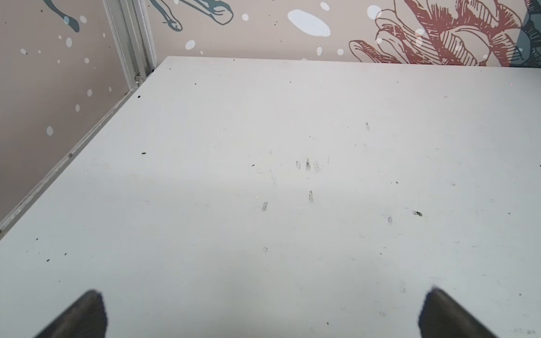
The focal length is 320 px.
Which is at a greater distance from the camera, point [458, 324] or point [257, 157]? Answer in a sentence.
Point [257, 157] is the more distant one.
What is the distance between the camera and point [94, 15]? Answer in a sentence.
I'd estimate 410 millimetres.
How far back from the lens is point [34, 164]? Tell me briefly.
About 356 millimetres from the camera.
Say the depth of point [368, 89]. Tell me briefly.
399 millimetres.
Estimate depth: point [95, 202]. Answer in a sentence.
I'd estimate 280 millimetres.
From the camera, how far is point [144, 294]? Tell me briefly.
223 millimetres from the camera.
